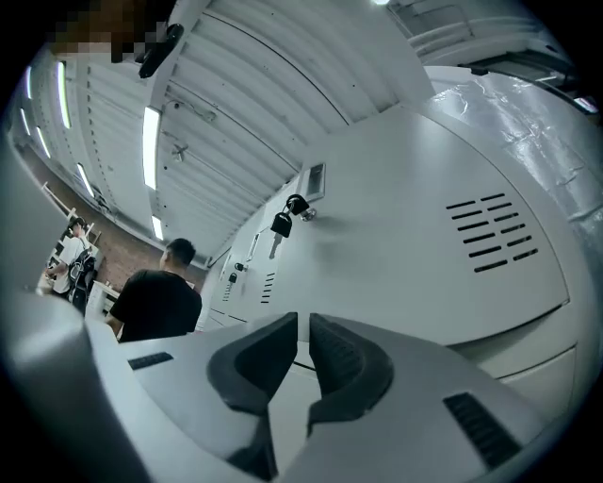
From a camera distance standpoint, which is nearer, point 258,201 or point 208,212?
point 258,201

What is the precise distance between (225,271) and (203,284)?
4.89 metres

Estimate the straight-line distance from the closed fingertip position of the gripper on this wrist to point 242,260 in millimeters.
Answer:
405

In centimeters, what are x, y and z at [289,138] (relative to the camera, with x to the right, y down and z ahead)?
(-13.2, -106.6, 126.3)

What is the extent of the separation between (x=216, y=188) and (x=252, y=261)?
2.10 meters

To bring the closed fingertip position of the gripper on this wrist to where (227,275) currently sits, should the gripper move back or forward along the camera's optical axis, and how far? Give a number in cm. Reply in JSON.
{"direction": "forward", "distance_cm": 42.7}

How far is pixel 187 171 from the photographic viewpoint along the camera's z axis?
1.61m

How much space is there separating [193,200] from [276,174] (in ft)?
5.53

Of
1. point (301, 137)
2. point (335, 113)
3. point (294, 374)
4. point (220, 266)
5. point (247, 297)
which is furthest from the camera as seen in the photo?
point (220, 266)

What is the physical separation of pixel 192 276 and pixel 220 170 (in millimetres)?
4170

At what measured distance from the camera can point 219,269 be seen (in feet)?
12.92

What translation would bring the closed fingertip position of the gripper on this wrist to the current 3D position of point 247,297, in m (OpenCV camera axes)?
(-0.123, 0.076, 0.204)

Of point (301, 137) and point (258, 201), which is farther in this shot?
point (258, 201)

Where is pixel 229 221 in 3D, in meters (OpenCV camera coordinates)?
(-1.429, -0.419, 2.588)

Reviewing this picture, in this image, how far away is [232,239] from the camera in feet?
10.03

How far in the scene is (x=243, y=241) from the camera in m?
0.58

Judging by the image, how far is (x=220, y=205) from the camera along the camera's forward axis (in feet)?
7.27

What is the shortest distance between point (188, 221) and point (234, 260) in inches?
123.80

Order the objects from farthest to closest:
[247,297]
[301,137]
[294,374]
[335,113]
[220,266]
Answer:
[220,266]
[301,137]
[335,113]
[247,297]
[294,374]

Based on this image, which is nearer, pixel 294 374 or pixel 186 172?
pixel 294 374

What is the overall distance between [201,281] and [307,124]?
5.30 meters

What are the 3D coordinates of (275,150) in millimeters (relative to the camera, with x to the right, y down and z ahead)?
(-297, -1010, 1389)

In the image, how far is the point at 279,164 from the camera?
1.54 m

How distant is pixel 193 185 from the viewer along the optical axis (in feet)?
6.03

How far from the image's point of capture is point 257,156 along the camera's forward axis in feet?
4.78

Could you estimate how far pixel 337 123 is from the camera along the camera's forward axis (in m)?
1.08

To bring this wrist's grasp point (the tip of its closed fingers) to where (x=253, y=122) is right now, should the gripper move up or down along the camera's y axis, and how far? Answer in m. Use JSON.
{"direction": "up", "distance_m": 1.249}
